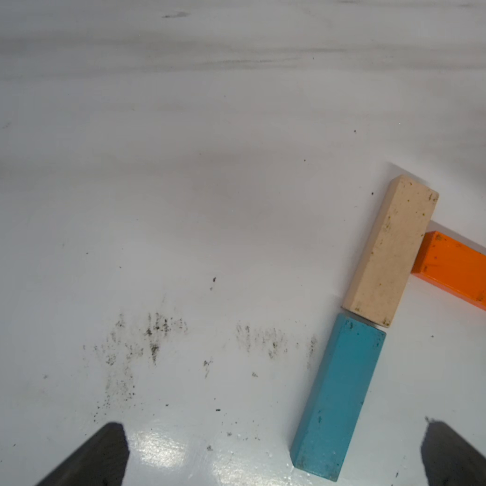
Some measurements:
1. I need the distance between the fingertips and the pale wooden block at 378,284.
Around 12.5 cm
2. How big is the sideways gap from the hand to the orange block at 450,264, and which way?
11.1 cm to the right
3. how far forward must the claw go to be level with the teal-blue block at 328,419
Around 6.6 cm
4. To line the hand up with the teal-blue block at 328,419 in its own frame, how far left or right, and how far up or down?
3.1 cm to the right / 7.5 cm down
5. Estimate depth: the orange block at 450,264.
Around 20.0 cm
